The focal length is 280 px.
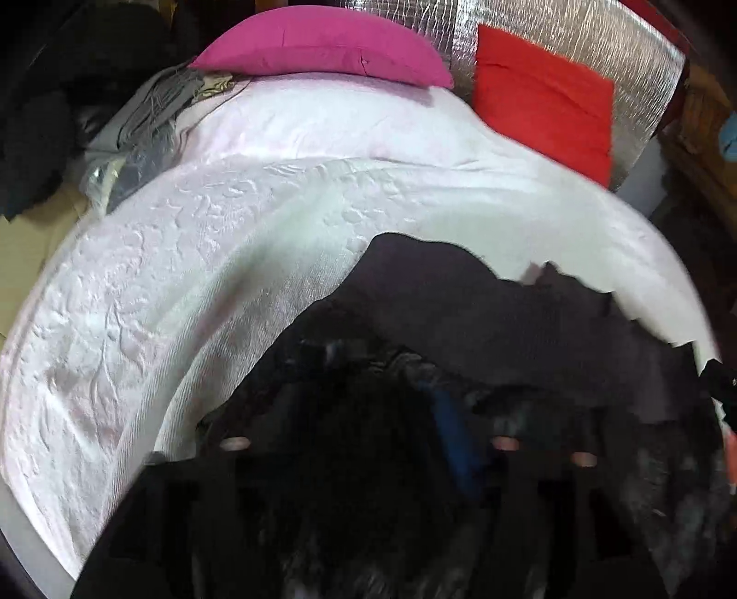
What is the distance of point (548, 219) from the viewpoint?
29.2 cm

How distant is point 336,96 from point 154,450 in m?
0.45

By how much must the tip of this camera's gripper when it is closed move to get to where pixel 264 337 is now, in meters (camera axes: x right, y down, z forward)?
(-0.069, -0.020, 0.052)

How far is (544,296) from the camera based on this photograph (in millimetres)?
171

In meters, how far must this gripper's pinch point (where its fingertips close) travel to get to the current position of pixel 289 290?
0.10

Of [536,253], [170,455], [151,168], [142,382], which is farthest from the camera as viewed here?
[151,168]

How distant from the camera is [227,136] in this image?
33.5 cm

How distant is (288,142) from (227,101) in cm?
15.2

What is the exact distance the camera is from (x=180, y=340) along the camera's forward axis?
16.4 cm

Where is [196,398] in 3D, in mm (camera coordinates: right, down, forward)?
(-106, 51, 148)

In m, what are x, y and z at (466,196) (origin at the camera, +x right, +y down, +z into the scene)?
(0.117, -0.140, 0.294)

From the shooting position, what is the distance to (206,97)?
299 mm

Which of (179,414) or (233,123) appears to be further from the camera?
(233,123)

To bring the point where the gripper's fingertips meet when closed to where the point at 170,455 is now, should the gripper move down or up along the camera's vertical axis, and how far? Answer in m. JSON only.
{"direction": "down", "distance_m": 0.047}

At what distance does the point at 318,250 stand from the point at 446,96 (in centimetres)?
39.1

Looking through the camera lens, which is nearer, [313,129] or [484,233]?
[484,233]

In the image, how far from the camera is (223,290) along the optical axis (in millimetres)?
191

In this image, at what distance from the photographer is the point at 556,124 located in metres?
0.41

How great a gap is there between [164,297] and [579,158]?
30.01 inches

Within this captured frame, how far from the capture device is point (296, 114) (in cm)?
32.1

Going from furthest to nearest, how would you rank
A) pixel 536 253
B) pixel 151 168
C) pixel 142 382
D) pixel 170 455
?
pixel 151 168
pixel 536 253
pixel 142 382
pixel 170 455

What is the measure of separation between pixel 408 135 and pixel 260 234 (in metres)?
0.25

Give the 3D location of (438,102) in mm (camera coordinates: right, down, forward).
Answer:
(112, -332, 336)

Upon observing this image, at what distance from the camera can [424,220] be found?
0.26m

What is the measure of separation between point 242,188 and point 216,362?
0.686ft

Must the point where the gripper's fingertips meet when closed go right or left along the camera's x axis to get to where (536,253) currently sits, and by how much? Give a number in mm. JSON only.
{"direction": "right", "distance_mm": 178}
